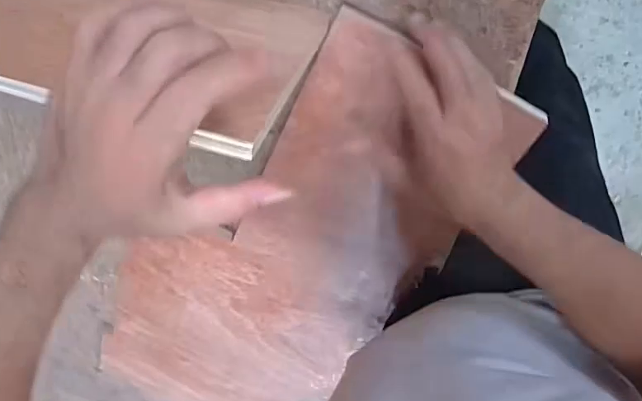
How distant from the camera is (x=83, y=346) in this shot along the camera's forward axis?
93.5 cm

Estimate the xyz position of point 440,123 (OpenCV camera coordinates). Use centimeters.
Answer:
(8.7, -5.6, 36.1)

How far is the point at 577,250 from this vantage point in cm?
35.1

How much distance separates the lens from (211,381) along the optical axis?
2.753 feet

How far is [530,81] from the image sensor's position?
70.0 cm

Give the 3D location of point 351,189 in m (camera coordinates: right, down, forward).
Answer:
(0.029, -0.011, 0.488)

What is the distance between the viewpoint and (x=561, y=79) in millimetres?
790

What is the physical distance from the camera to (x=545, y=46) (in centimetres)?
84.9

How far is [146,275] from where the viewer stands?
68.0 cm

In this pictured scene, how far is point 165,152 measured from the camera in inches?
8.64

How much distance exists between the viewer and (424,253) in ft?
1.781

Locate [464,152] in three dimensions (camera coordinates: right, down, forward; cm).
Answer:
(10.6, -3.5, 36.4)
